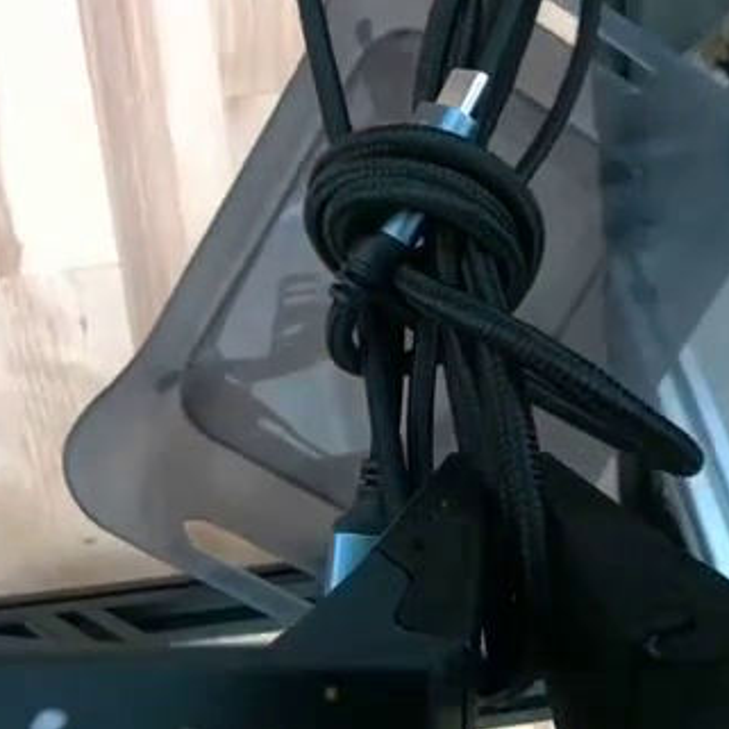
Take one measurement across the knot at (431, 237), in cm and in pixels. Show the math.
Real size ≈ 3.3 cm
Edges: (321, 259), (539, 216)
Size in pixels = √((539 − 321)² + (259 − 216)²) = 222 px
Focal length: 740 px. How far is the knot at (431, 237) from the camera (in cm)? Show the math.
Depth = focal length × real size / size in pixels = 740 × 3.3 / 222 = 11.0 cm
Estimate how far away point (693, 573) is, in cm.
6.7
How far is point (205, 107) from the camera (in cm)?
27.5
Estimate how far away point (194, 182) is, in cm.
27.9
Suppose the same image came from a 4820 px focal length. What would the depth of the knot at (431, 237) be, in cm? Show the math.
Depth = focal length × real size / size in pixels = 4820 × 3.3 / 222 = 71.6 cm
